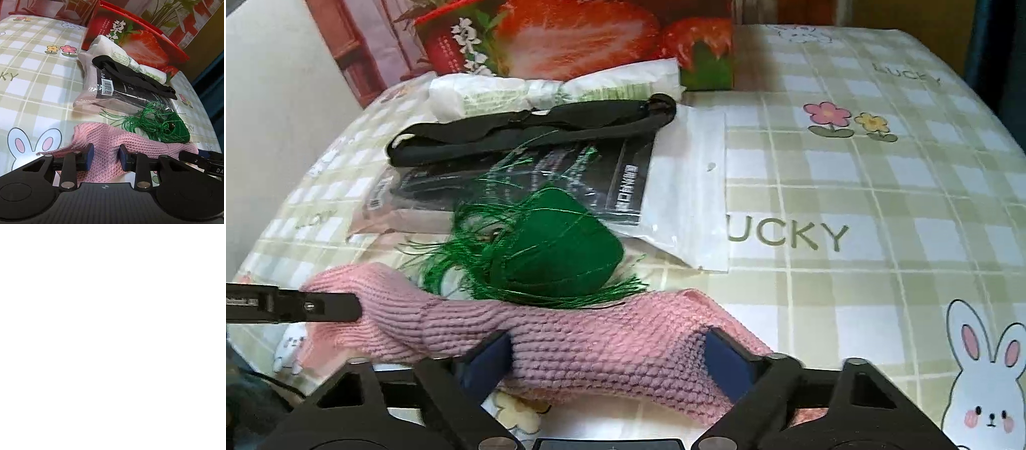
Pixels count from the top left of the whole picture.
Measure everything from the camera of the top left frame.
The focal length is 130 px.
* **width of the barcode label at pixel <108, 89> in scene:** 18 millimeters
* **the barcode label at pixel <108, 89> range from camera:** 177 millimeters
